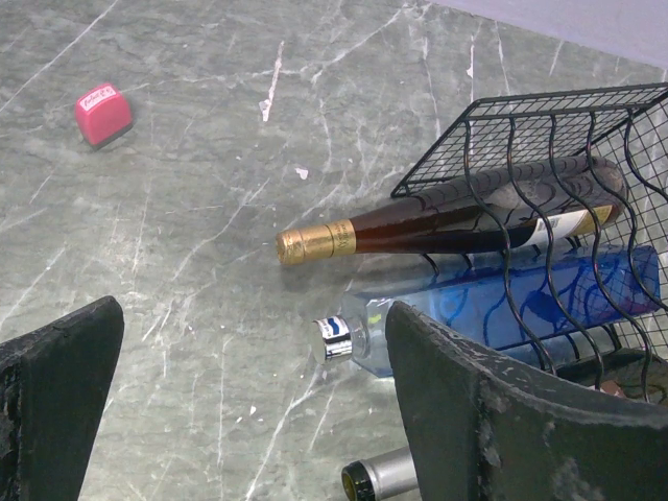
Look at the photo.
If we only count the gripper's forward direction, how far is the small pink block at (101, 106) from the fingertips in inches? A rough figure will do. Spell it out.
ten inches
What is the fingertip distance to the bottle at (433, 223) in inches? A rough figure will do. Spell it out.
eleven inches
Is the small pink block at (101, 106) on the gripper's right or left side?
left
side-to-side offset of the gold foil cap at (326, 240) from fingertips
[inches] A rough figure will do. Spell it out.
two inches to the right
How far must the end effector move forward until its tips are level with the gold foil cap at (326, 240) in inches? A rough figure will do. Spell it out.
six inches
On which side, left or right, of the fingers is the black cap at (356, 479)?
right
